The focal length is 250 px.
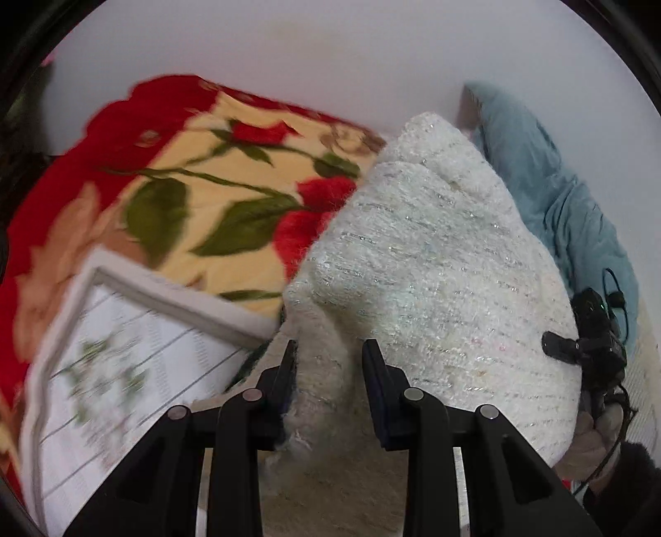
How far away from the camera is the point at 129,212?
305mm

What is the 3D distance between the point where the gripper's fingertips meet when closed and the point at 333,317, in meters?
0.016

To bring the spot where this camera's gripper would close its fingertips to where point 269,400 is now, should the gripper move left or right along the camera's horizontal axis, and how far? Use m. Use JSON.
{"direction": "left", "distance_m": 0.021}

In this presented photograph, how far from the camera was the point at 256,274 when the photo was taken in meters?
0.350

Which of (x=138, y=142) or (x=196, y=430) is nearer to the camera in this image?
(x=196, y=430)

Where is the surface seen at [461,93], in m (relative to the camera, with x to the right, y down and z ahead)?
(0.438, -0.627, 0.597)

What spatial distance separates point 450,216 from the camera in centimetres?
17.5

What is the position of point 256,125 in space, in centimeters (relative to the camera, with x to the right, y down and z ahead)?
(-19.3, -39.2, 53.7)

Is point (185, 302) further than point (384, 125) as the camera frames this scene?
No

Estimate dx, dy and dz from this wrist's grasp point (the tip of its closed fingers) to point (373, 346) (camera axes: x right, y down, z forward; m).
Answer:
(0.020, -0.003, -0.016)

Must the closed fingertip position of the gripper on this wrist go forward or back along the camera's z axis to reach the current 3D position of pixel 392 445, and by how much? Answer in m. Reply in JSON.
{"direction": "back", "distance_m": 0.065}

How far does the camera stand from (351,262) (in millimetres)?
151

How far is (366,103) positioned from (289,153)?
393 millimetres

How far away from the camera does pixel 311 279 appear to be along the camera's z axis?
0.148 meters

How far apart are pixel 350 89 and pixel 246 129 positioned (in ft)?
1.258

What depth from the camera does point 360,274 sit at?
0.148 metres

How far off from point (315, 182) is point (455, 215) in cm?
38.2

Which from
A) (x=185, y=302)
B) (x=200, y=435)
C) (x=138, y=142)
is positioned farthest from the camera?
(x=138, y=142)

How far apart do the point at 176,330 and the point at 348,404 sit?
25.4cm

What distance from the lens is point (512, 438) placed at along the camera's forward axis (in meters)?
0.051

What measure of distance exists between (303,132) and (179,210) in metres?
0.413

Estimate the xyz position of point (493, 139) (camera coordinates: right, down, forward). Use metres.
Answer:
(0.449, -0.389, 0.516)

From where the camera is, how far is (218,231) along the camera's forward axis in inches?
14.17

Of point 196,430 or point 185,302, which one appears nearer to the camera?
point 196,430

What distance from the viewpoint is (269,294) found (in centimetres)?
34.2

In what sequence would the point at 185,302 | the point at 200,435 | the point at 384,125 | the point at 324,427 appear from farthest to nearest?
the point at 384,125, the point at 185,302, the point at 324,427, the point at 200,435

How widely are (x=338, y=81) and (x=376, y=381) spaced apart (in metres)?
0.849
